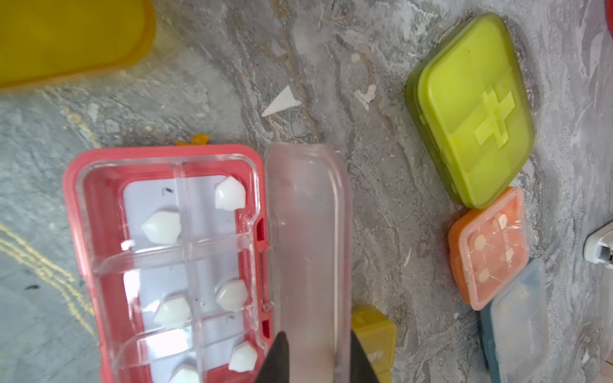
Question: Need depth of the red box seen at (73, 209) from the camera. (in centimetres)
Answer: 9.0

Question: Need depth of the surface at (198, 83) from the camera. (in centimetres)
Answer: 11.4

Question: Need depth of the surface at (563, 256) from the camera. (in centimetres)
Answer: 26.4

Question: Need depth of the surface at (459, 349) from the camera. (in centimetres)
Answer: 21.7

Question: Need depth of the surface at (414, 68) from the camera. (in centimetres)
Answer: 15.6

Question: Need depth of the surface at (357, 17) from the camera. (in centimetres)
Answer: 13.7

